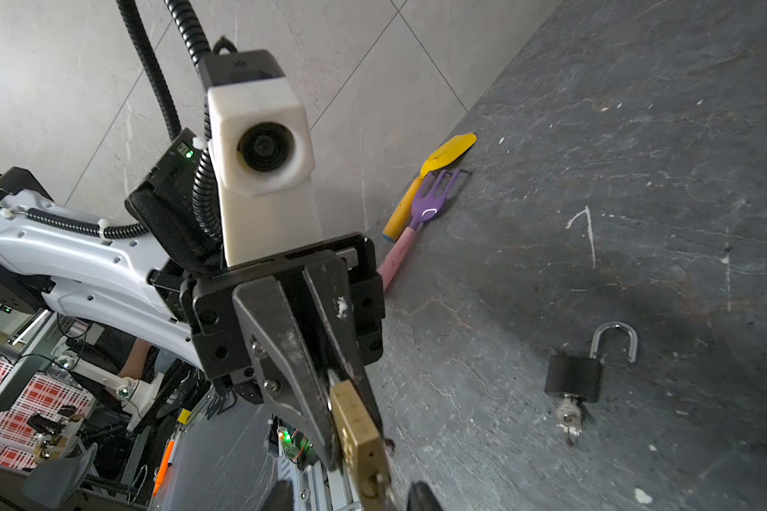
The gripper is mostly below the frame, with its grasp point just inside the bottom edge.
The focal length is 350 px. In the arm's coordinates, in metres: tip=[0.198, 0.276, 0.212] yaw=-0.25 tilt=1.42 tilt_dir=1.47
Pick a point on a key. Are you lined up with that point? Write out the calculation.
Key: pixel (380, 505)
Spot straight below the gripper: (371, 508)
Error right in the image ≈ 0.001 m
Error up in the image ≈ 0.001 m
Image right, in the arm's axes = (cos(yaw), sin(yaw)) = (cos(-0.25), sin(-0.25)) = (0.969, -0.247)
Image up, in the arm's axes = (-sin(yaw), cos(yaw)) = (0.247, 0.969)
Move = error right · image right + error up · image up = 0.001 · (0.969, -0.247) + 0.001 · (0.247, 0.969) = (0.001, 0.001) m
Target = tip + move = (0.198, 0.276) + (0.001, 0.001) = (0.199, 0.277) m
Distance to move = √(0.001² + 0.001²) = 0.001 m
Lined up (within 0.02 m)? 0.001 < 0.02, so yes
